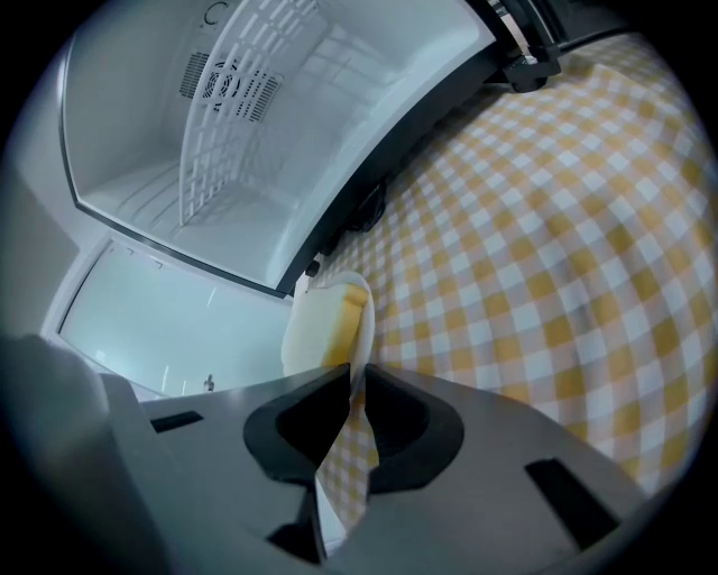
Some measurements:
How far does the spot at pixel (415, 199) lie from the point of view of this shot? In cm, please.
About 13.3 centimetres
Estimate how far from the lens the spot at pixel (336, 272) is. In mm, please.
About 226 millimetres
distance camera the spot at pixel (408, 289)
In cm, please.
About 11.1 centimetres
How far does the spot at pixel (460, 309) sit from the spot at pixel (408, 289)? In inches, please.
About 1.5 inches
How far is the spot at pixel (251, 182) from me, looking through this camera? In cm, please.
About 28.8 centimetres
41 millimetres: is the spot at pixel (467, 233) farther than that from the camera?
Yep
